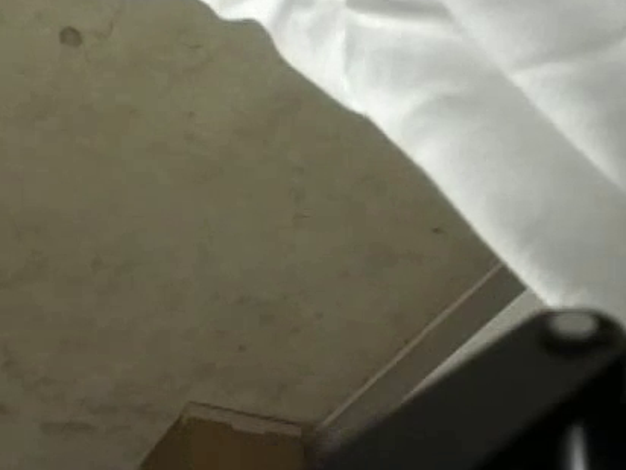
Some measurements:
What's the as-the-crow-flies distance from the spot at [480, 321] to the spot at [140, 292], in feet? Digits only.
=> 2.0
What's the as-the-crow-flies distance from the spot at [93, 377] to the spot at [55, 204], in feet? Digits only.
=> 1.4
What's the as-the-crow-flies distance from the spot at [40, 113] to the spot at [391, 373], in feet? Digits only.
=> 2.8
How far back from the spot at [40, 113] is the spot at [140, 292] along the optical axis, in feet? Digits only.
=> 0.9
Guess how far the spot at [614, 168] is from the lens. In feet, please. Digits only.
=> 0.6
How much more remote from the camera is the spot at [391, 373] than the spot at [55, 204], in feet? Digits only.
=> 1.1
